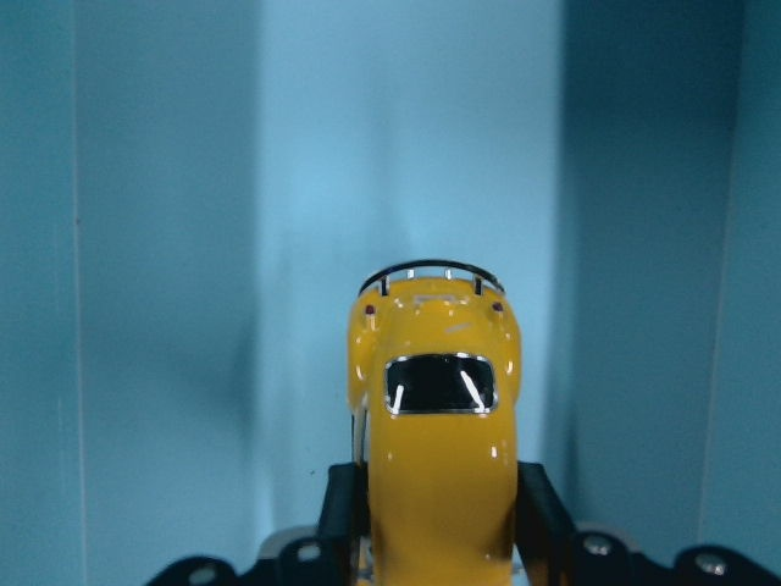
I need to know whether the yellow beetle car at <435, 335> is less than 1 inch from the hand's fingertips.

Nope

